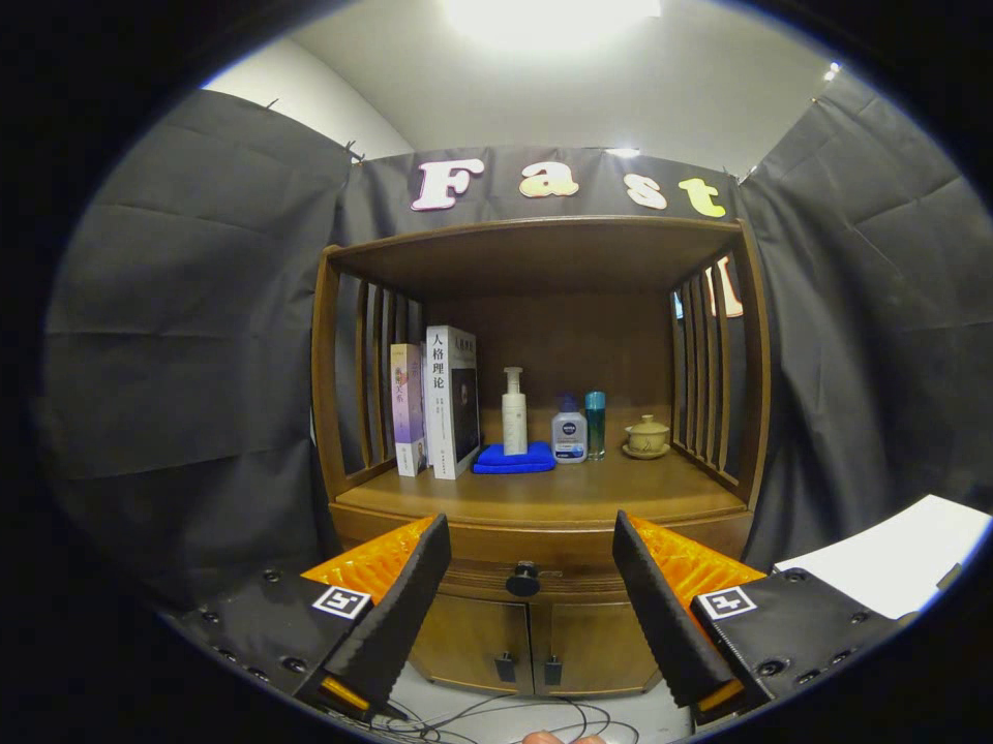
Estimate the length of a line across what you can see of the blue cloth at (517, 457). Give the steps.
Physical span: about 12.5 cm
Endpoints: (476, 460), (553, 455)
Apparent span = sqrt((553 - 476)^2 + (460 - 455)^2) = 77 px
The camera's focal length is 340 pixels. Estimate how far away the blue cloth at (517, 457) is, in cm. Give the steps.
Depth = focal length * physical span / apparent span = 340 * 12.5 / 77 = 55.2 cm
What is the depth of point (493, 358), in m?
0.700
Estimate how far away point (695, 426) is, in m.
0.547
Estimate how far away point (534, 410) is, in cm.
69.3
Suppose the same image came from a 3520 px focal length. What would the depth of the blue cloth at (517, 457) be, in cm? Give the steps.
Depth = focal length * physical span / apparent span = 3520 * 12.5 / 77 = 571.4 cm
